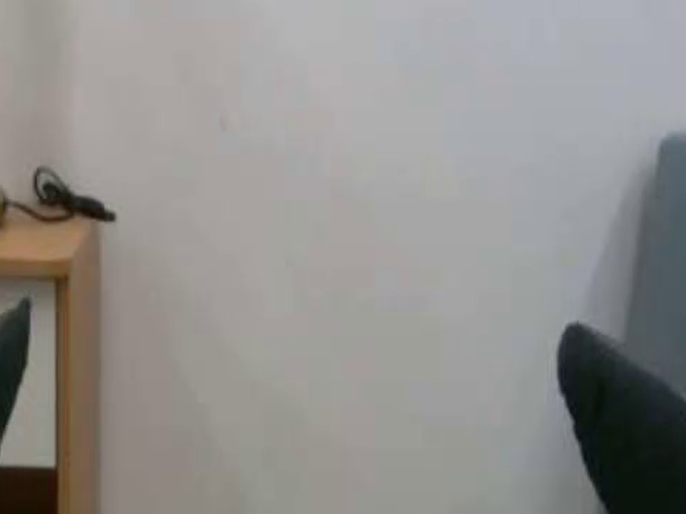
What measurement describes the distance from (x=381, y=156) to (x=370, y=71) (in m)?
0.09

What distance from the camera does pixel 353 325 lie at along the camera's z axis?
3.465ft

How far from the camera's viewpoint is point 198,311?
99.7 cm

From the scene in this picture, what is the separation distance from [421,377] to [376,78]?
348 millimetres

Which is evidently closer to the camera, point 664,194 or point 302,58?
point 302,58

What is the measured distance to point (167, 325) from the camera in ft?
3.24

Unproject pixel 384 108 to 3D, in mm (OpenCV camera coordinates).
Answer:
(56, -160, 1031)

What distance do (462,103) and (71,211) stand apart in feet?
1.87

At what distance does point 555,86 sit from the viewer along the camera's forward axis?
3.563ft

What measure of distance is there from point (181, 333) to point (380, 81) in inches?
15.68

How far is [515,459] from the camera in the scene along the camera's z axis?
1144 mm

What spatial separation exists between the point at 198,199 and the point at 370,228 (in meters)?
0.26

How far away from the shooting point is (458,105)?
3.467 ft

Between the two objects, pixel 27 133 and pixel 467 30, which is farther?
pixel 467 30

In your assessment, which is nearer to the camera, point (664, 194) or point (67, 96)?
point (67, 96)

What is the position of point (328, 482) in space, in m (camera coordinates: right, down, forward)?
(-0.024, 0.266, 1.072)

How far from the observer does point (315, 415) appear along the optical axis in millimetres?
1056

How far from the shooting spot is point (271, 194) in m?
1.01

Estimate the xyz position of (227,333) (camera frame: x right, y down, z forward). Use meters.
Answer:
(-0.172, 0.086, 1.011)

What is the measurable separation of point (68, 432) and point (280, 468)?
0.45 m

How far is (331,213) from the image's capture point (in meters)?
1.03
